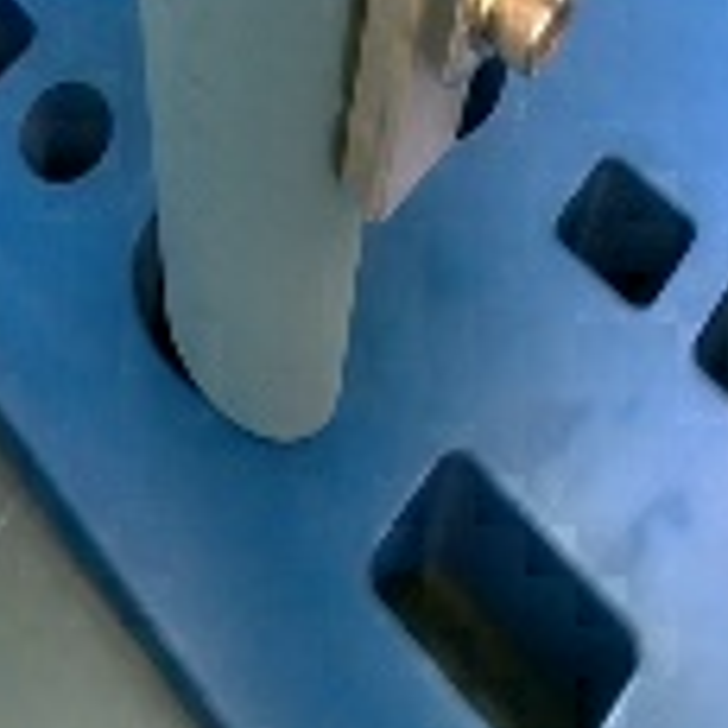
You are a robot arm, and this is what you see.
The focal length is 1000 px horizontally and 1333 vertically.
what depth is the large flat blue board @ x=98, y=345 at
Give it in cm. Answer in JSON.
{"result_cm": 20.2}
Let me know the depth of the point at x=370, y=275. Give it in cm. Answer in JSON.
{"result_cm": 21.1}
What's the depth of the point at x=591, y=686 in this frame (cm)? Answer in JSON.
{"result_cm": 21.2}
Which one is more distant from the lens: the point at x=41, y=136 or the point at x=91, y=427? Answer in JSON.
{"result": "point at x=41, y=136"}
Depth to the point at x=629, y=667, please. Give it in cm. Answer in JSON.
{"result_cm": 19.2}
